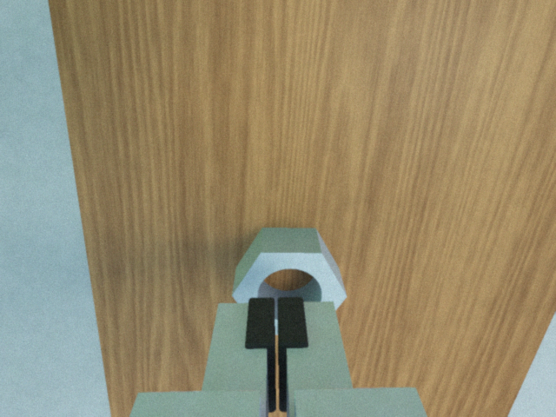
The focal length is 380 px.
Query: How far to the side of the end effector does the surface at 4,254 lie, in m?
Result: Estimate: 0.114m left.
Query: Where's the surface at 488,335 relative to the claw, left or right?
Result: It's right for the surface at 488,335.
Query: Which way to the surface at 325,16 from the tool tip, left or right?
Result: It's right for the surface at 325,16.
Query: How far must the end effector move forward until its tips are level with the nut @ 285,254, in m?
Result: The nut @ 285,254 is 0.032m ahead.
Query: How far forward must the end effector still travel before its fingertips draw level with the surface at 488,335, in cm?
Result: Something like 5.1cm.
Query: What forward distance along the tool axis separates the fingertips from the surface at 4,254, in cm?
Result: 5.2cm.
